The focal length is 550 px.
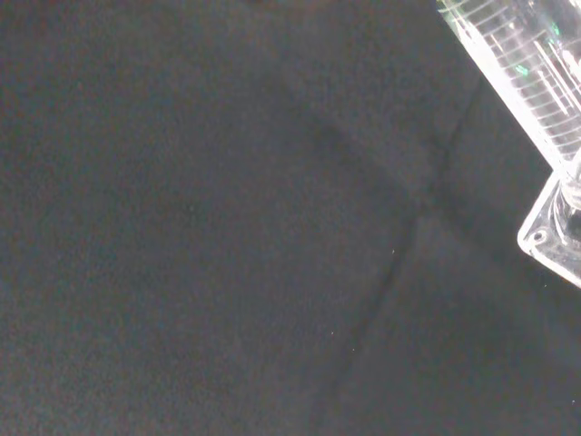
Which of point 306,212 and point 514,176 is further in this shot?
point 514,176

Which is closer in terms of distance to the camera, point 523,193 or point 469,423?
point 469,423

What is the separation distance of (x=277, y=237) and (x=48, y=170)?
0.359 ft

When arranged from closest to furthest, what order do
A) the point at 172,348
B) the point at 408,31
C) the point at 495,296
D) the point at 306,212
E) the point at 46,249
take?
the point at 46,249, the point at 172,348, the point at 306,212, the point at 408,31, the point at 495,296

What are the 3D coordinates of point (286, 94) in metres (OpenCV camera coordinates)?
(-0.003, -0.064, 0.286)

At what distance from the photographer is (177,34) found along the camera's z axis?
25.8 cm

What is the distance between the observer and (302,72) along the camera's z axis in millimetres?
291

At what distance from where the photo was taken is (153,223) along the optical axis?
0.817 ft

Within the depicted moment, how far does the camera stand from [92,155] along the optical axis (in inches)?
9.33

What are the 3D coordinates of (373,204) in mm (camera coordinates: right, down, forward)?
(45, -8, 311)

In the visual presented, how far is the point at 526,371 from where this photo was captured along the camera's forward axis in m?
0.370

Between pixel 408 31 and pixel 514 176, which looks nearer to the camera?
pixel 408 31

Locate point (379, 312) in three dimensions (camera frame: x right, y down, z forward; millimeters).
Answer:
(49, 53, 311)

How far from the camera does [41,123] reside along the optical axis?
0.746ft

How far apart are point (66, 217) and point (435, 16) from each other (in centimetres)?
24.3

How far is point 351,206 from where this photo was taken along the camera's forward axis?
30.4 cm

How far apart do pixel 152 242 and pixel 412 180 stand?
0.519 feet

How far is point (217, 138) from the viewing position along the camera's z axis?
0.266 m

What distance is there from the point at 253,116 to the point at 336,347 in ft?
0.421

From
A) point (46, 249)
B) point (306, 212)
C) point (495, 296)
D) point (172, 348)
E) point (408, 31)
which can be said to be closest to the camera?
point (46, 249)

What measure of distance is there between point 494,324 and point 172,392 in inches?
8.32

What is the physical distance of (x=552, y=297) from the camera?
1.268ft

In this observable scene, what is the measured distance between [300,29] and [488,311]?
208mm
